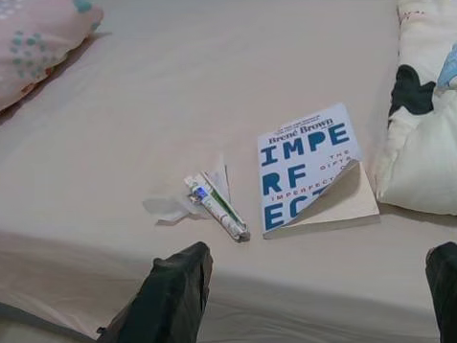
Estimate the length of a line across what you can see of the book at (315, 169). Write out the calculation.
True size ≈ 13.2 cm
Edge pixels: (260, 178), (360, 162)
Apparent size = √((360 − 260)² + (178 − 162)²) = 101 px
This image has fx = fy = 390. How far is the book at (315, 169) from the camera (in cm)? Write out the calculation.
Depth = focal length × true size ÷ apparent size = 390 × 13.2 ÷ 101 = 51.0 cm
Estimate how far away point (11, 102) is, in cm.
71.7
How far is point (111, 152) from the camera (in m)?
0.62
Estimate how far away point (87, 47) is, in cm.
88.4
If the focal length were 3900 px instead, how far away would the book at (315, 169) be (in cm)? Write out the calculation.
Depth = focal length × true size ÷ apparent size = 3900 × 13.2 ÷ 101 = 509.7 cm
